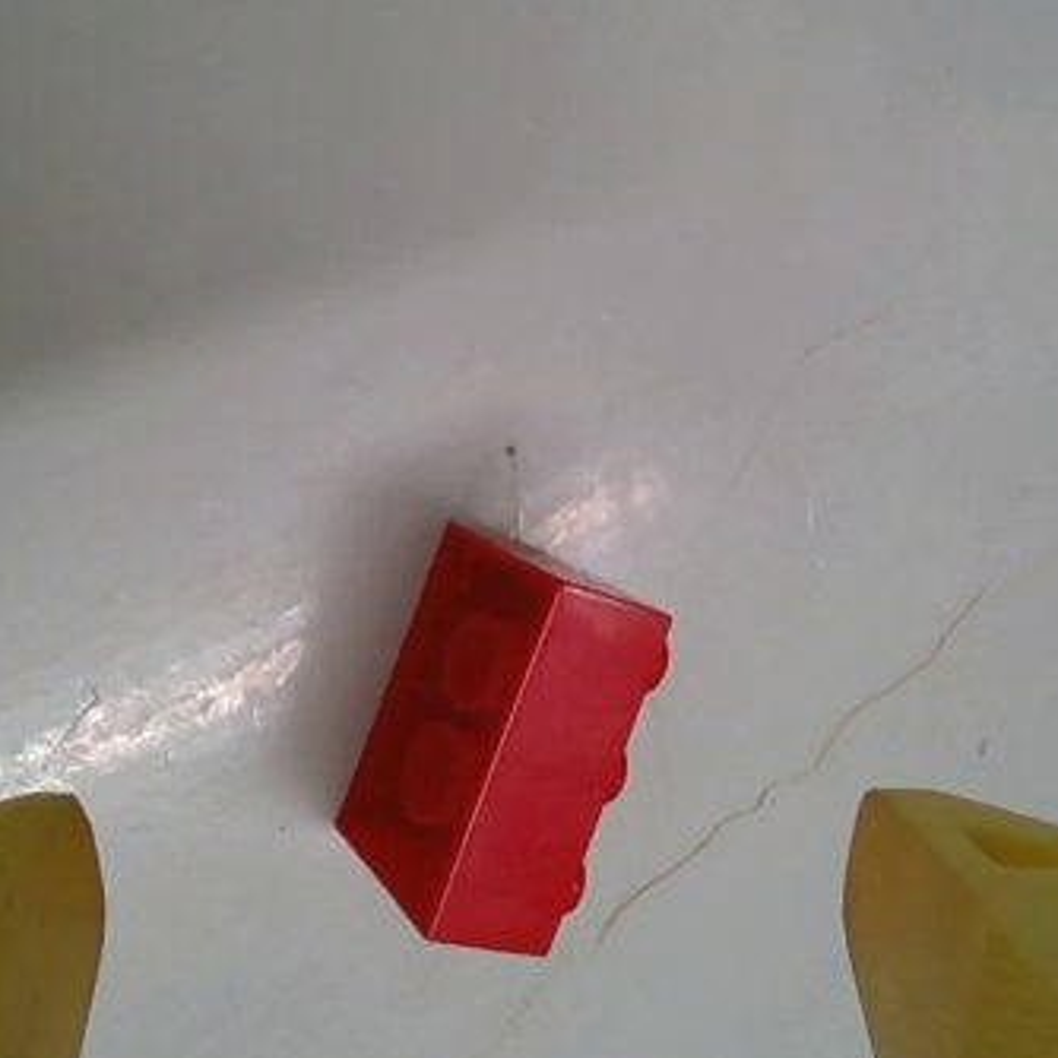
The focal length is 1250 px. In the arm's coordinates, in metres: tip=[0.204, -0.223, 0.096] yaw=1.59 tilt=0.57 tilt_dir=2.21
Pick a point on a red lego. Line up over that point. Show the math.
Red lego: at (511, 730)
Going straight down, the gripper lands at: (189, 593)
Error right in the image ≈ 0.032 m
Error up in the image ≈ -0.015 m
Image right, in the arm's axes = (cos(yaw), sin(yaw)) = (cos(1.59), sin(1.59)) = (-0.019, 1.000)
Image up, in the arm's axes = (-sin(yaw), cos(yaw)) = (-1.000, -0.019)
Move = error right × image right + error up × image up = 0.032 × (-0.019, 1.000) + (-0.015) × (-1.000, -0.019) = (0.014, 0.032) m
Goal = tip + move = (0.204, -0.223) + (0.014, 0.032) = (0.218, -0.191) m
Length of the move = √(0.014² + 0.032²) = 0.035 m
Already lined up (within 0.02 m)? 0.035 ≥ 0.02, so no
